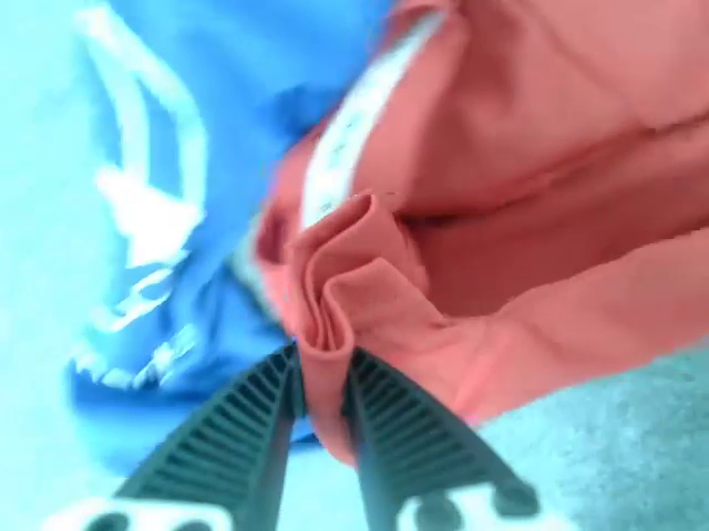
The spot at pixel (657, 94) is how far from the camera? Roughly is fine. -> The camera is 159 mm from the spot at pixel (657, 94).
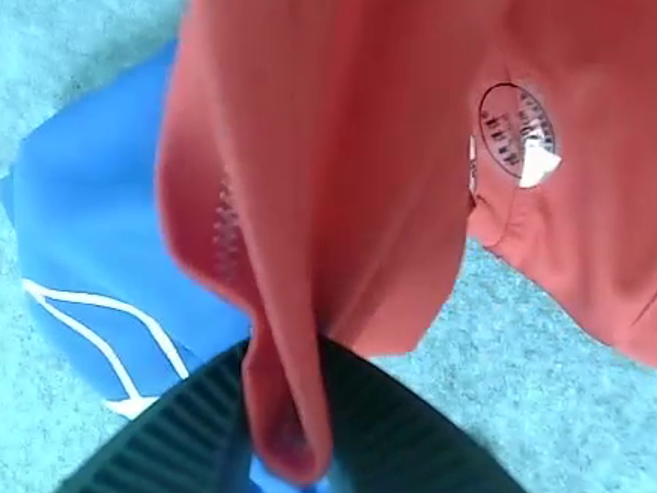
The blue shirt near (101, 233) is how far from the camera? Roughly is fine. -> The camera is 228 mm from the blue shirt near (101, 233).
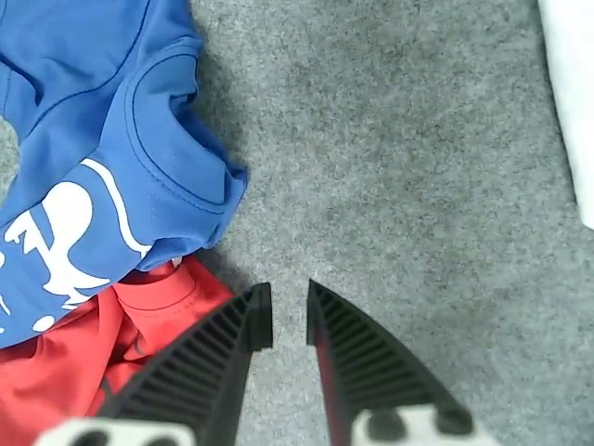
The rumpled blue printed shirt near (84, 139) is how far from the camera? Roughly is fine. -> The camera is 214 mm from the rumpled blue printed shirt near (84, 139).
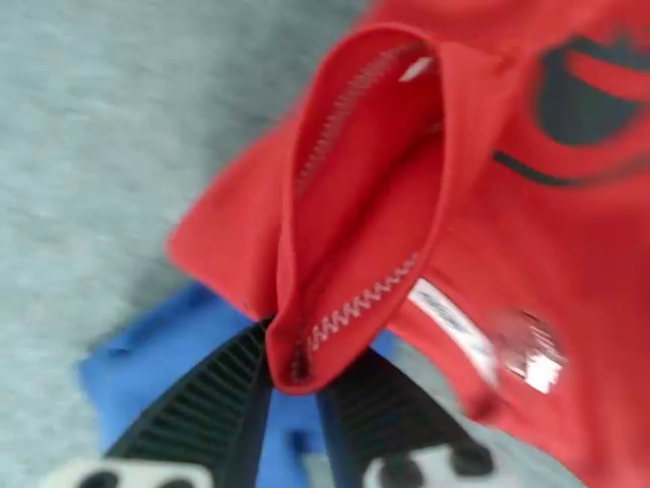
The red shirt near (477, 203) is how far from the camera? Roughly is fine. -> The camera is 165 mm from the red shirt near (477, 203).
